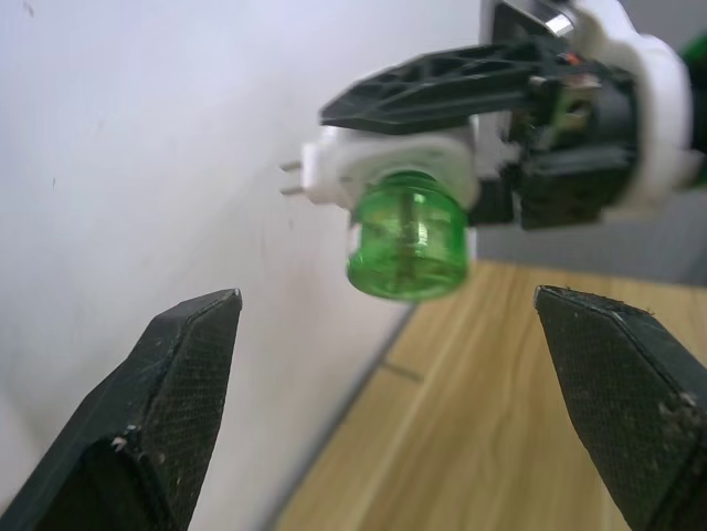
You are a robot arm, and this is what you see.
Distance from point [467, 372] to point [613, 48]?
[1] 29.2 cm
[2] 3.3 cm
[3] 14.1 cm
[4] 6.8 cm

1

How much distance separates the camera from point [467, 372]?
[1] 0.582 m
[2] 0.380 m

2

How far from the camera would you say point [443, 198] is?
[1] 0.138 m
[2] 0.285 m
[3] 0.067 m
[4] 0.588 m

1

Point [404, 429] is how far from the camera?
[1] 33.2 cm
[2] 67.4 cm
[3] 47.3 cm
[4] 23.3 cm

1

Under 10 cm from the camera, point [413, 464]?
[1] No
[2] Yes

1

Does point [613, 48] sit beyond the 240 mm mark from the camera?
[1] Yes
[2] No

2

